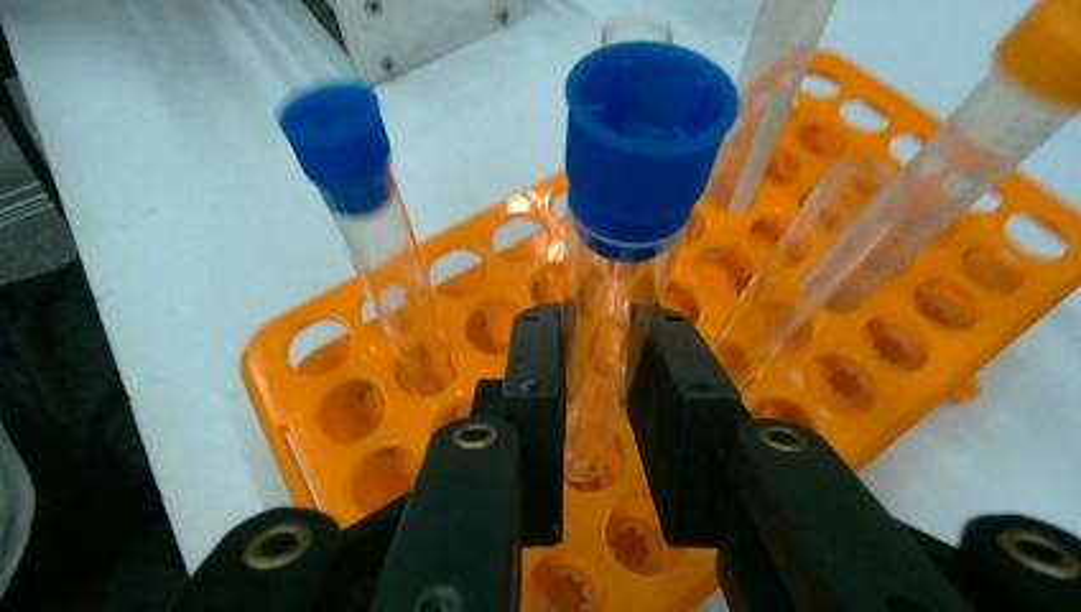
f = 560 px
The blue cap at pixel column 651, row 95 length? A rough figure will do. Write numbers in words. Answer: two centimetres
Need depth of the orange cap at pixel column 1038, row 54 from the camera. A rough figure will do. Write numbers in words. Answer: nine centimetres
